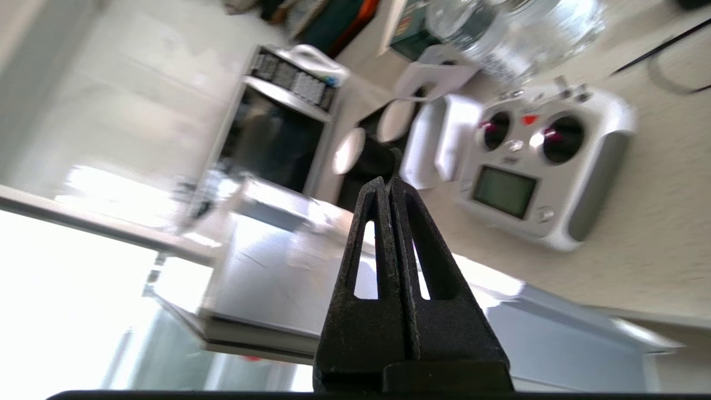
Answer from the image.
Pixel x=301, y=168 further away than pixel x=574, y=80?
yes

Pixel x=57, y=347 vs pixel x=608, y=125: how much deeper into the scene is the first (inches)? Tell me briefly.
Around 7.8 inches deeper.

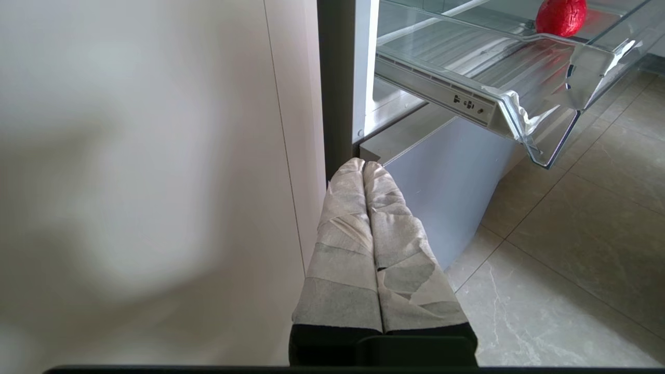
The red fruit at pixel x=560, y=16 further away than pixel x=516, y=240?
no

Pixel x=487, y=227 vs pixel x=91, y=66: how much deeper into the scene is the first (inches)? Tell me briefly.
Around 43.4 inches deeper.

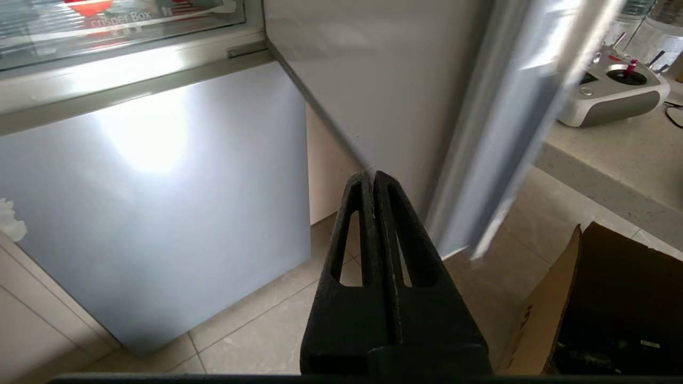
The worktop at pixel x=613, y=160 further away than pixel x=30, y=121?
no

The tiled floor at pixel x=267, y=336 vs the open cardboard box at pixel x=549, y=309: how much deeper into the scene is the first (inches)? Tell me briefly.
Around 9.1 inches deeper.

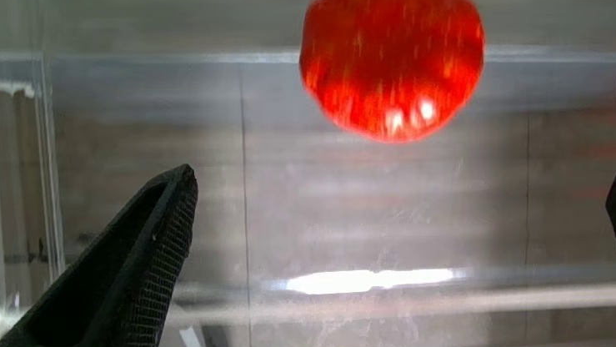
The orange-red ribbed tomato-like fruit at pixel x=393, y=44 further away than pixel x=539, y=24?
no

